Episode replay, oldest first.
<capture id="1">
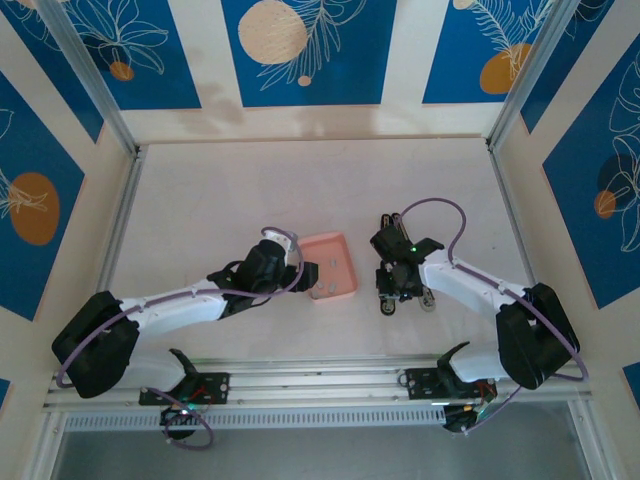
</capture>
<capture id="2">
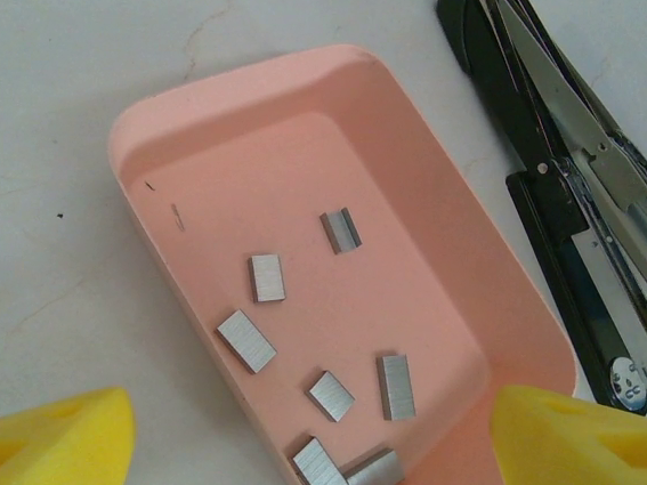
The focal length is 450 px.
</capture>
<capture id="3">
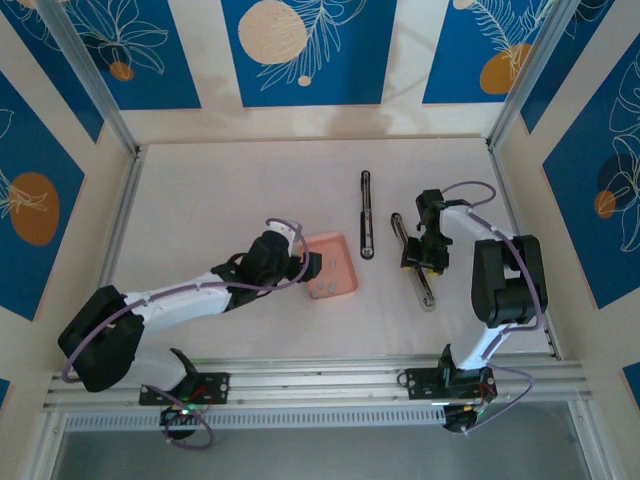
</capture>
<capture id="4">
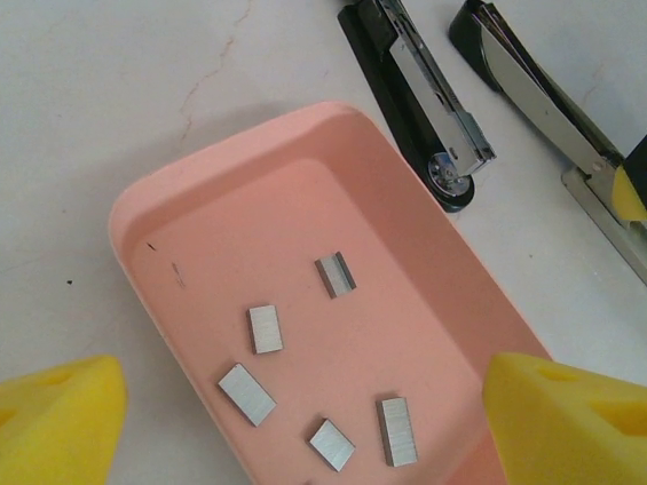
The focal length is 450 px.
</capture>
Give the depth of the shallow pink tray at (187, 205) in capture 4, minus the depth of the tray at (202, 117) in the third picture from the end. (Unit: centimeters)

3.4 centimeters.

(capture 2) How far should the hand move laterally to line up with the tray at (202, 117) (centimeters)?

Left: 4.3 centimeters.

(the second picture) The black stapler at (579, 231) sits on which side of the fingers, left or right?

Right.

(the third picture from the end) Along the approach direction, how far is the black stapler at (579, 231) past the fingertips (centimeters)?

About 15.8 centimeters.

